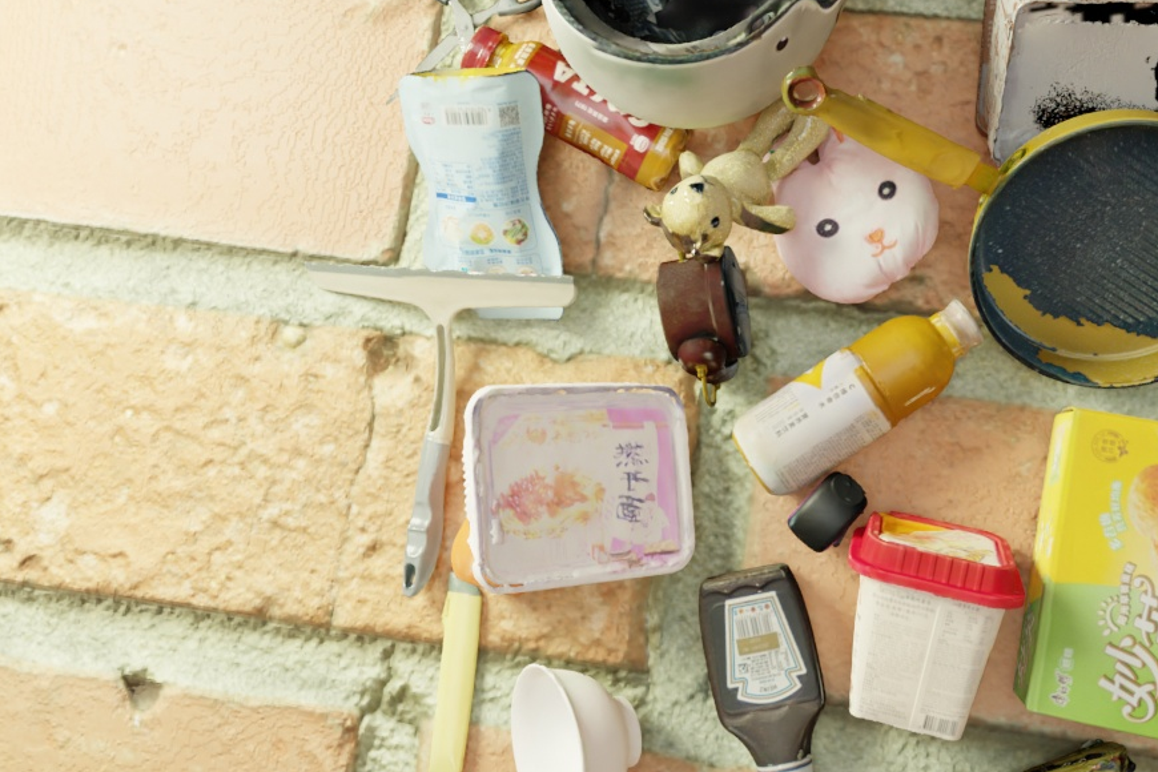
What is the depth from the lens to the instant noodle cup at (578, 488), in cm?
85.7
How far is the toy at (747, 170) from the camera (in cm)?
86.3
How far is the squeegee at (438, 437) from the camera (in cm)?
92.1
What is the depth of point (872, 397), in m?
0.84
